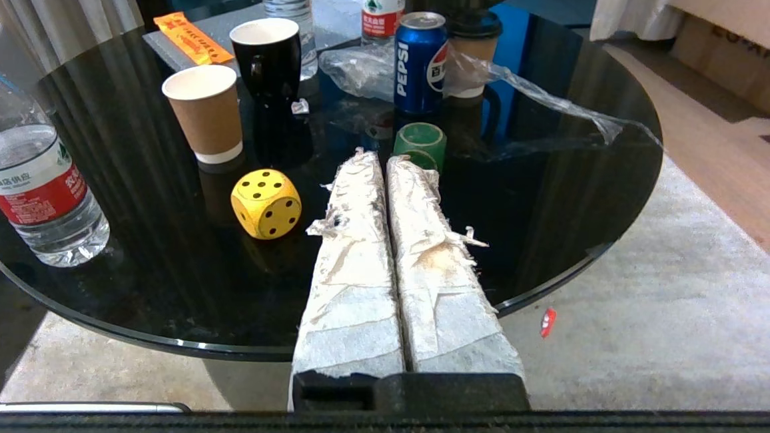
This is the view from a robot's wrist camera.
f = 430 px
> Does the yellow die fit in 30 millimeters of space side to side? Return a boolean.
False
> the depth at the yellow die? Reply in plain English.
The camera's distance to the yellow die comes out to 383 millimeters.
